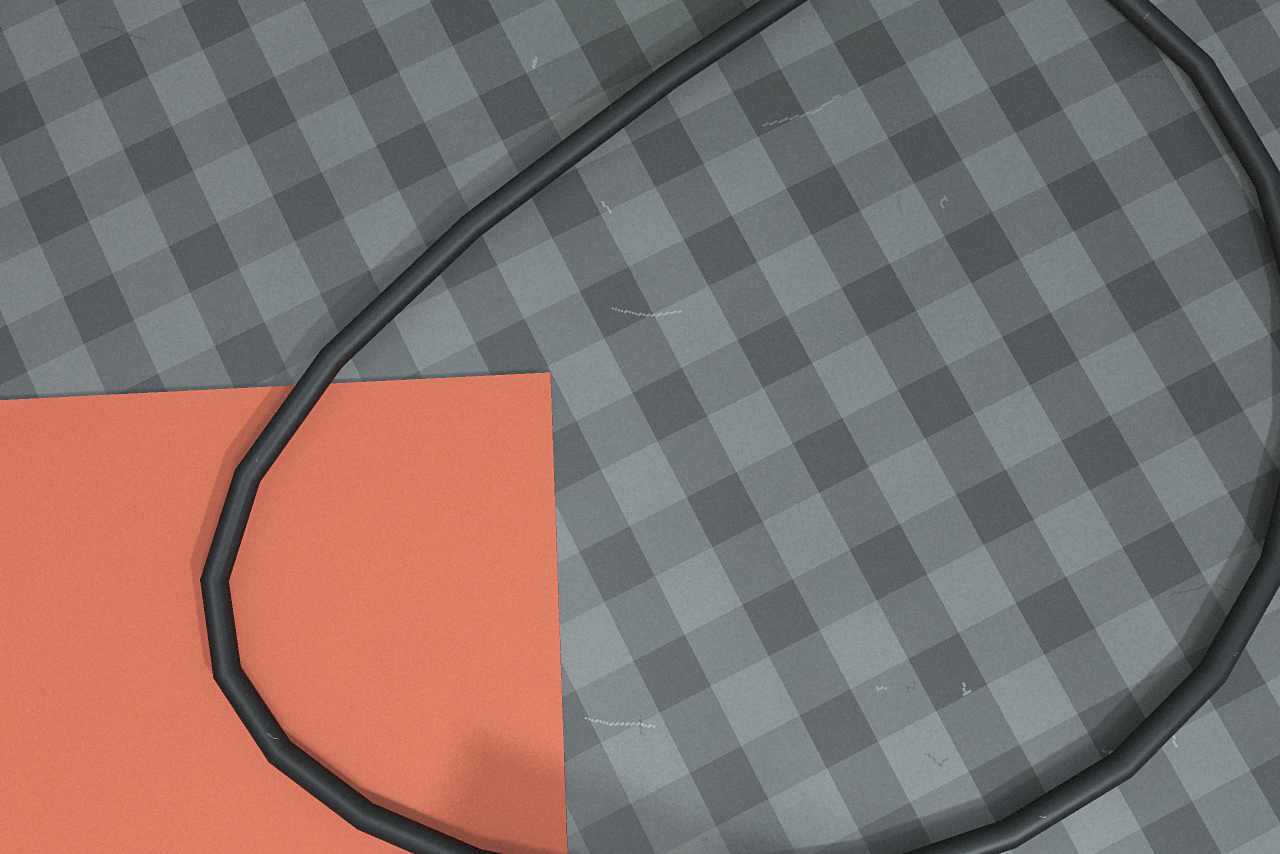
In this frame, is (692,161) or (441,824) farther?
(692,161)

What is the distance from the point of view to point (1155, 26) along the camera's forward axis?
255 mm

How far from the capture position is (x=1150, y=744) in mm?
233

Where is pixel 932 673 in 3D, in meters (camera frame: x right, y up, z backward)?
(0.049, -0.041, -0.241)

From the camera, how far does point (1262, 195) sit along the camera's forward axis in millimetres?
250

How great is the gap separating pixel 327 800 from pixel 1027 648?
11.9 centimetres

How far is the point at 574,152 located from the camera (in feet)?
0.832

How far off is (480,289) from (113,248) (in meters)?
0.067

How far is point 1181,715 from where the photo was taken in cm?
23.3

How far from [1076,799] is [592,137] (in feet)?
0.453

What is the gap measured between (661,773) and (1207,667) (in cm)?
9.1

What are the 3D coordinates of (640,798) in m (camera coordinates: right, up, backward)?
(0.000, -0.062, -0.239)

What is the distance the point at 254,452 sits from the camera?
0.804 feet

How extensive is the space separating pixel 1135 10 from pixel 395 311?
0.142 meters

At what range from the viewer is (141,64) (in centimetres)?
26.5

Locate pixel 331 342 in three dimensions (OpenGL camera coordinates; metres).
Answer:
(-0.053, 0.015, -0.249)

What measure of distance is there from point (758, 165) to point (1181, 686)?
114 millimetres

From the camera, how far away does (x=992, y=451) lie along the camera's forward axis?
24.8 centimetres

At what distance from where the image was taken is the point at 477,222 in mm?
252
